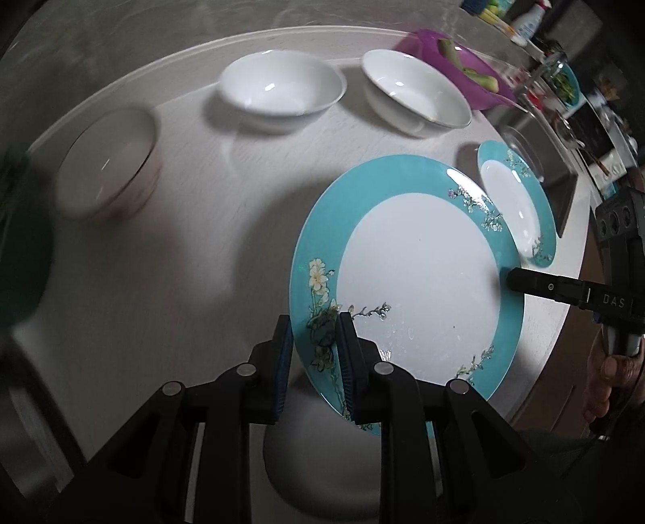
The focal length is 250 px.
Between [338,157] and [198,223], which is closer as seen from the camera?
[198,223]

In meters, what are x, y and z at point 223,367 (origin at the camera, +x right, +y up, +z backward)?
(-0.061, -0.072, -0.147)

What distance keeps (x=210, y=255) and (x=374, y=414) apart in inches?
5.81

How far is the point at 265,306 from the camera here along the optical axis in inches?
6.51

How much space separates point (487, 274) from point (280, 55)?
0.302 metres

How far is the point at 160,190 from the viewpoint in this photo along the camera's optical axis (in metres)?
0.169

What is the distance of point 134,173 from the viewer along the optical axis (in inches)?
6.56

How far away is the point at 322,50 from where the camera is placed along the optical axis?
258mm

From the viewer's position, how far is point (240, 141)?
199mm

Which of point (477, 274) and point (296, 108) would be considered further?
point (296, 108)

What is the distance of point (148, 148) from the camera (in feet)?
0.577

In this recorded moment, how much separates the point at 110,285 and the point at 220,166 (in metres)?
0.133

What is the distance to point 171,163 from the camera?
0.178m

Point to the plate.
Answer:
(415, 278)

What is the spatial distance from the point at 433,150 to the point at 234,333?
293 mm

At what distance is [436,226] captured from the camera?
5.90 inches

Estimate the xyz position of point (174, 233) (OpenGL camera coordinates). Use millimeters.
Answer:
(-105, 20, -163)

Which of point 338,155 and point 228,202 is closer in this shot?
point 228,202
